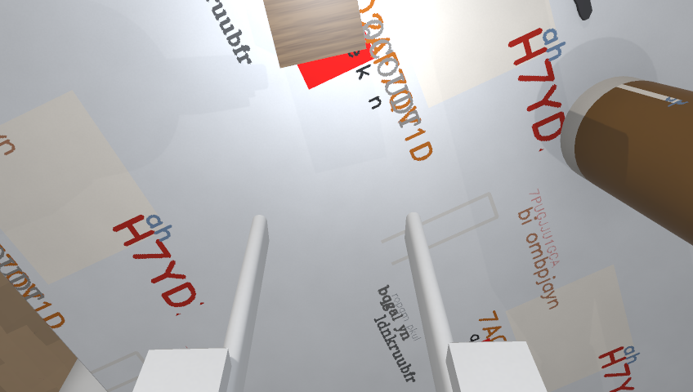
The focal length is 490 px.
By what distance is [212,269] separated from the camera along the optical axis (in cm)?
28.5

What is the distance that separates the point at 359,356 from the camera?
322 mm

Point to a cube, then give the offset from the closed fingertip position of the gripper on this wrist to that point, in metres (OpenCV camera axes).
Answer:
[314, 28], offset (-0.011, -0.078, 0.073)

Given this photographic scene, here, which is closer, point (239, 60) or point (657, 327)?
point (239, 60)

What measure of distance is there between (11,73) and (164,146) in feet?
0.249

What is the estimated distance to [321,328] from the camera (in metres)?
0.310

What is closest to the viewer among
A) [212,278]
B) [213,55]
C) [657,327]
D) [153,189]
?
[213,55]

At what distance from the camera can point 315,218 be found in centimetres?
28.1

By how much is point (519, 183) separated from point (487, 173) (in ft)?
0.070

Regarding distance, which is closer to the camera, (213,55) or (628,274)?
(213,55)

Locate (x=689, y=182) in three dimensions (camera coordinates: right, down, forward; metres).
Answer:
(0.133, -0.005, 0.190)

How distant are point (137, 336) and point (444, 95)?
229 millimetres

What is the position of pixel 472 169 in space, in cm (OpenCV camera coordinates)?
(7.2, -1.5, 28.0)

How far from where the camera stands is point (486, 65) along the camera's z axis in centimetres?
25.9

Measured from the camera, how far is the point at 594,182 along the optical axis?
0.264 meters

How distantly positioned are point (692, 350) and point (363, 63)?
0.320 metres

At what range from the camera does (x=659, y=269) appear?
32.4 cm

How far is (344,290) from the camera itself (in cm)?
30.1
